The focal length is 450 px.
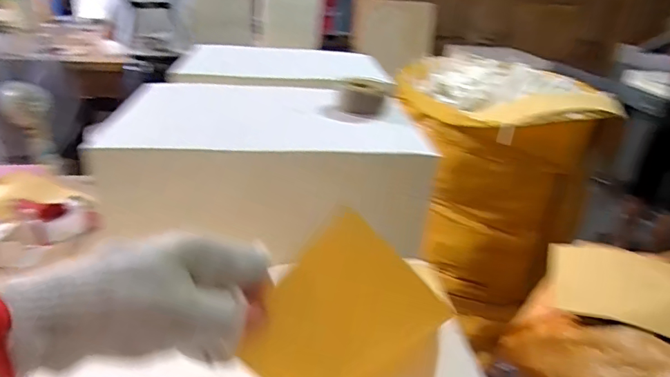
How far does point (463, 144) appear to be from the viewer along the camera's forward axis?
165.9 cm

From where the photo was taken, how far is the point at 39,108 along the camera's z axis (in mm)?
1397

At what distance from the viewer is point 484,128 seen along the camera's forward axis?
5.194 ft

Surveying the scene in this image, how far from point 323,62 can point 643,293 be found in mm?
1091

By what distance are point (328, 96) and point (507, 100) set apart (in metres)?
1.294

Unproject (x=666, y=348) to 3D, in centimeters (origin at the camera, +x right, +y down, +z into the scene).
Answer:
(71.6, 34.6, 97.4)

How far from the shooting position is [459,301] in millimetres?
1870

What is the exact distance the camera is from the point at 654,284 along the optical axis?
125.0cm

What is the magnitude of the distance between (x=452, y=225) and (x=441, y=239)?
90 millimetres

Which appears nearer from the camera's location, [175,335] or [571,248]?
[175,335]

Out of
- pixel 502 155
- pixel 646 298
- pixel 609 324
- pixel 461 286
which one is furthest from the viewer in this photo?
pixel 461 286

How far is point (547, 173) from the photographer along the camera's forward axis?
1.529 m

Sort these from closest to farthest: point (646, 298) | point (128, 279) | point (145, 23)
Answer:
point (128, 279), point (646, 298), point (145, 23)

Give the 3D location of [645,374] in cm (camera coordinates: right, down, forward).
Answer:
(68.4, 41.0, 99.1)

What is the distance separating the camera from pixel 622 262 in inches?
51.35

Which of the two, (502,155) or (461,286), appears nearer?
(502,155)

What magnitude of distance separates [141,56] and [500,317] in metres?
2.143

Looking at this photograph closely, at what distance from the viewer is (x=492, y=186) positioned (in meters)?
1.677

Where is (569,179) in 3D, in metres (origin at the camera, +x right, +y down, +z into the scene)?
(0.852, -0.031, 1.635)

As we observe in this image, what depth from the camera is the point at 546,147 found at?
154.1 centimetres

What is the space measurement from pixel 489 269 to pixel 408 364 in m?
1.615

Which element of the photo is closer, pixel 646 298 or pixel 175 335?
pixel 175 335

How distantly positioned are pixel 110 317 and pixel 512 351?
132.2 cm
